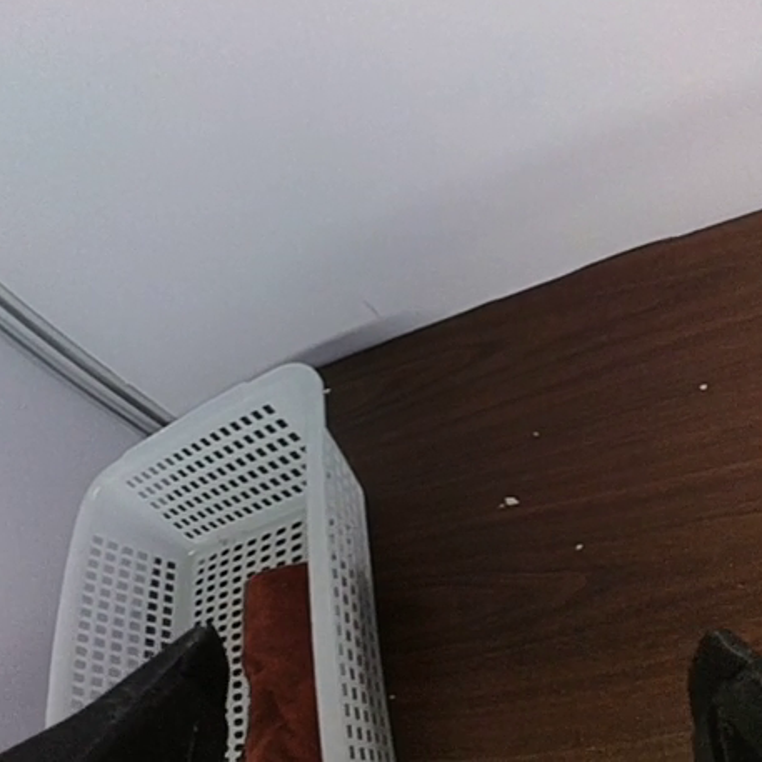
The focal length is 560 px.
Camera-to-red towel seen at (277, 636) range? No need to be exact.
11 inches

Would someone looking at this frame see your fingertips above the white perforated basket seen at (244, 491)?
No

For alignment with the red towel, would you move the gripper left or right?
Left

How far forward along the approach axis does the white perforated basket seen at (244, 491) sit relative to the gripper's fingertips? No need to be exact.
11 inches

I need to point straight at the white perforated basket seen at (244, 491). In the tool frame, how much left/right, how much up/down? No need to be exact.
6 inches to the left; 6 inches down

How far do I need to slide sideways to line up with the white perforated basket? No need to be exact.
6 inches to the left

